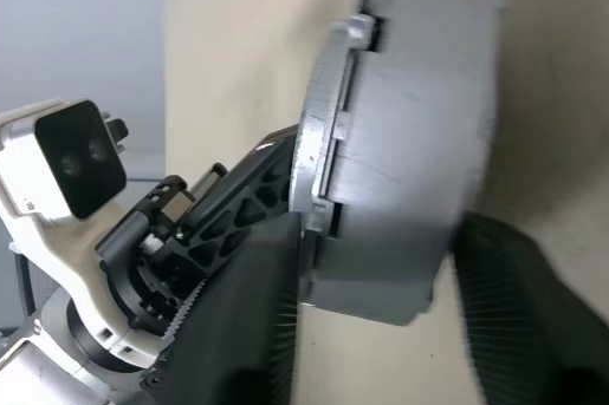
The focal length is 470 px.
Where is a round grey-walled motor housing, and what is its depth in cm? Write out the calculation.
Pixel: (394, 136)
Edges: (301, 121), (485, 160)
Apparent span = sqrt((485 - 301)^2 + (160 - 121)^2) = 188 px
Real span ≈ 3.4 cm
Distance from the camera = focal length * real span / apparent span = 470 * 3.4 / 188 = 8.5 cm
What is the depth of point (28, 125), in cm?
15.3
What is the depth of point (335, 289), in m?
0.09
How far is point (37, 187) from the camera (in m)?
0.16
